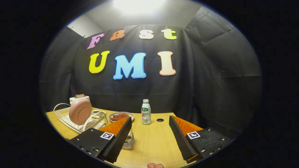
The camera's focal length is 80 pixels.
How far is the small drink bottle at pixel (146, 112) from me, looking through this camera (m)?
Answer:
Approximately 0.446 m.
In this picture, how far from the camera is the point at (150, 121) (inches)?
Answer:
Roughly 18.4 in.
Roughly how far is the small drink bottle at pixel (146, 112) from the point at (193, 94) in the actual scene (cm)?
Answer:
My estimate is 54.0 cm.
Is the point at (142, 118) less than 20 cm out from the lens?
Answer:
Nope
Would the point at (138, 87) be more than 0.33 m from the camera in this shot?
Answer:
Yep
